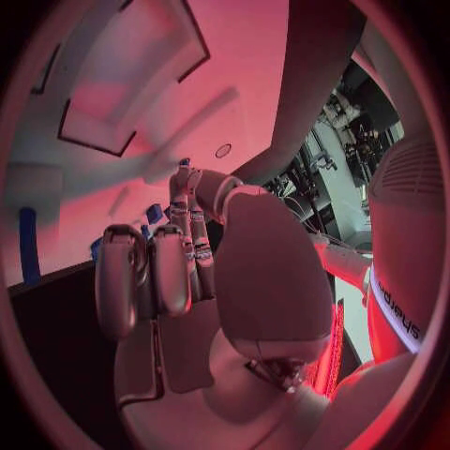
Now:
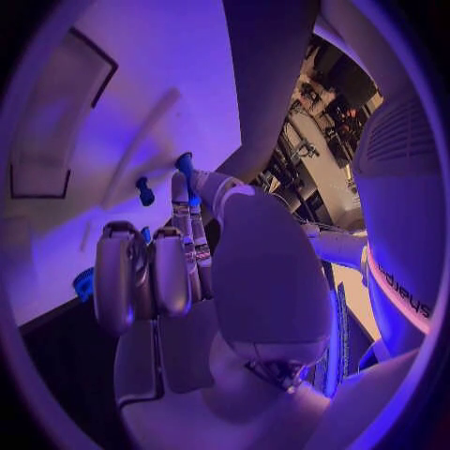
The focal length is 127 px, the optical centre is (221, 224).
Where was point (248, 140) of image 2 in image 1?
[277, 142]
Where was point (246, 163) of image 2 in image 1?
[269, 163]
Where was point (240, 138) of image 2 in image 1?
[271, 139]
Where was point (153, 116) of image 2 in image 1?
[211, 104]
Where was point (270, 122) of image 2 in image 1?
[299, 130]
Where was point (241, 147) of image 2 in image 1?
[269, 148]
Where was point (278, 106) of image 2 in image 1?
[309, 117]
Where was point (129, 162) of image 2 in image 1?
[180, 140]
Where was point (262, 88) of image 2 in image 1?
[299, 100]
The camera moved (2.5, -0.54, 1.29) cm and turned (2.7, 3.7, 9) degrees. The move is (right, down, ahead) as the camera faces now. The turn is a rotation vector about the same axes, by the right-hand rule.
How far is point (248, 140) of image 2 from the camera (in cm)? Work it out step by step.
In image 1: (277, 142)
Lens distortion: too large to triangulate
Estimated depth ~ 22.7 cm
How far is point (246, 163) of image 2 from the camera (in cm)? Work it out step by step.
In image 1: (269, 163)
Lens distortion: too large to triangulate
Estimated depth ~ 33.9 cm
